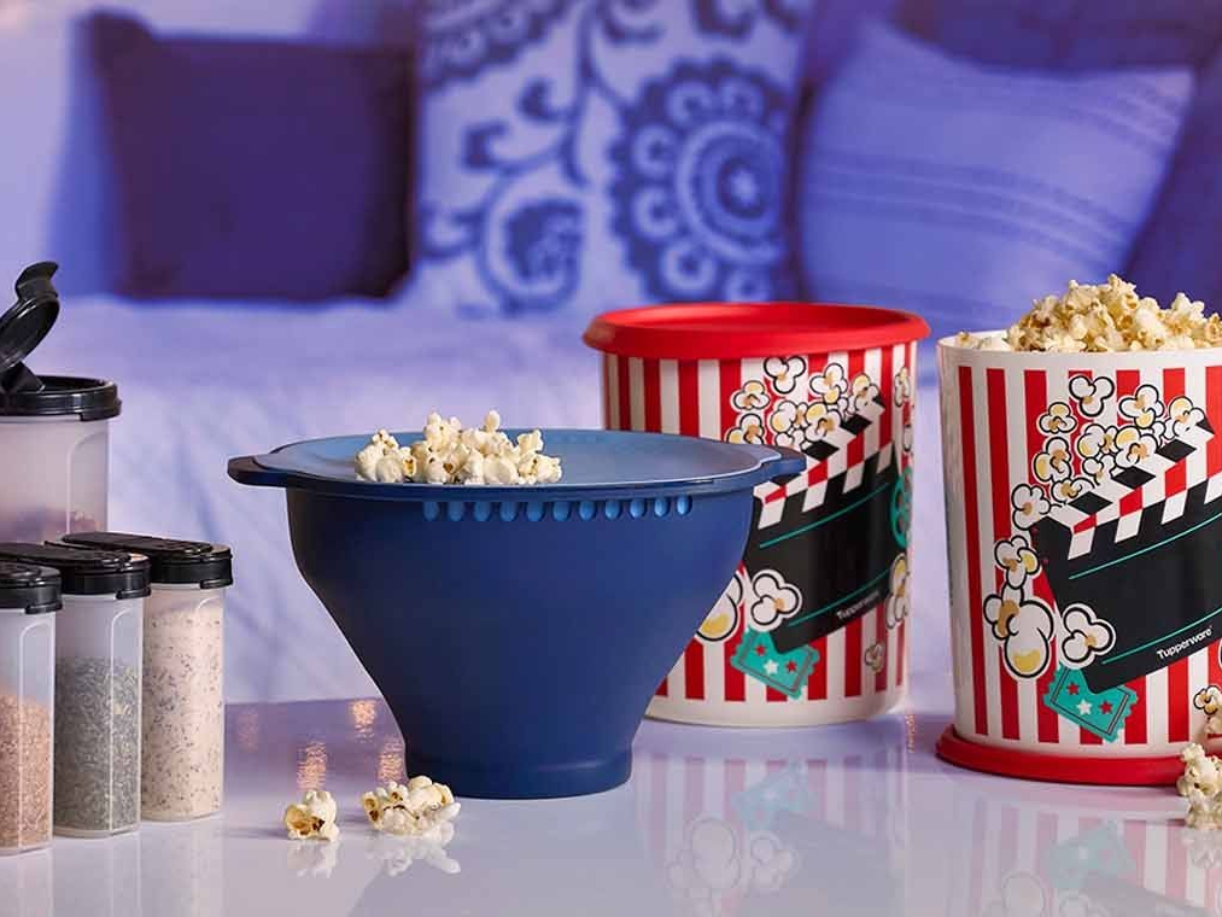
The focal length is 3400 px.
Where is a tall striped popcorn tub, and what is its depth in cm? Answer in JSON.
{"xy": [1105, 555], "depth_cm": 159.3}
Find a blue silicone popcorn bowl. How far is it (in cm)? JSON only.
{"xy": [524, 595], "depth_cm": 154.4}
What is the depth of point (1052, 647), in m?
1.61
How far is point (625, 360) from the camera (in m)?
1.75
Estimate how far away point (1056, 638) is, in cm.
161.3
